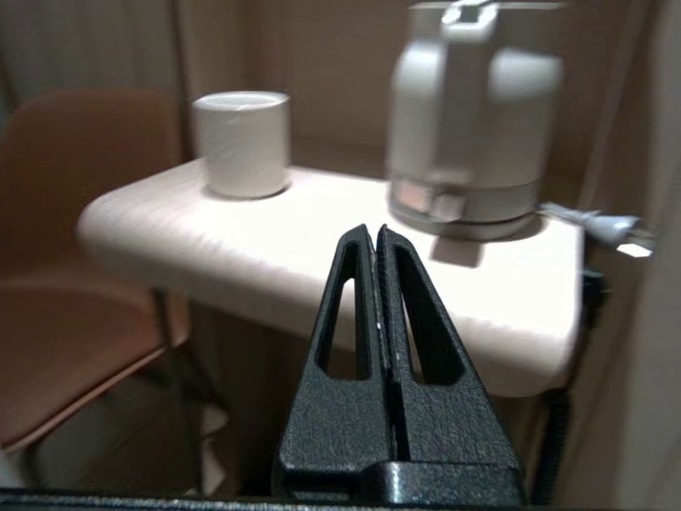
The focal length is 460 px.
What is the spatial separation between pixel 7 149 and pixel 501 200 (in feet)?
2.884

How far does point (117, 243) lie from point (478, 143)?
0.353m

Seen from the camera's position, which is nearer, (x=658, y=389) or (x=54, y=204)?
(x=658, y=389)

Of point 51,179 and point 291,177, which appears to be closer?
point 291,177

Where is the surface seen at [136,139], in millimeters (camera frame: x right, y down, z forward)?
(-358, -204, 799)

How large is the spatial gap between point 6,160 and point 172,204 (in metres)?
0.567

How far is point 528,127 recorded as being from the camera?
362 millimetres

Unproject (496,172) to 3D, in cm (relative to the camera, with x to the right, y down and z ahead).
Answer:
(12.7, -6.8, 37.2)

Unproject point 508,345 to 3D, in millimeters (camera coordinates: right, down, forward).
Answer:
(113, 60, 306)

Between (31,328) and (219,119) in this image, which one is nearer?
(219,119)

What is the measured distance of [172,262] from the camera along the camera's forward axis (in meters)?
0.428

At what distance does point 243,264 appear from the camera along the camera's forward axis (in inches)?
15.37

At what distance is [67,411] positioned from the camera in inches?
25.28

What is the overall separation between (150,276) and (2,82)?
860 millimetres

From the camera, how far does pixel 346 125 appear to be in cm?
73.4

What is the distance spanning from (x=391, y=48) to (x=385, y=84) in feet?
0.162

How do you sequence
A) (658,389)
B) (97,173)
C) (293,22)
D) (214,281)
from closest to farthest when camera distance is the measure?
(214,281), (658,389), (293,22), (97,173)

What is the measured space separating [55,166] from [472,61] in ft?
2.690

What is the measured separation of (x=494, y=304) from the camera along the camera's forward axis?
0.324 metres

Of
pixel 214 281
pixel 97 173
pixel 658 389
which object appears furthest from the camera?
pixel 97 173

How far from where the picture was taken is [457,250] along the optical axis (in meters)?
0.389

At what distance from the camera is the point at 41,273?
88.0cm

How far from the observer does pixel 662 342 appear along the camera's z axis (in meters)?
0.493
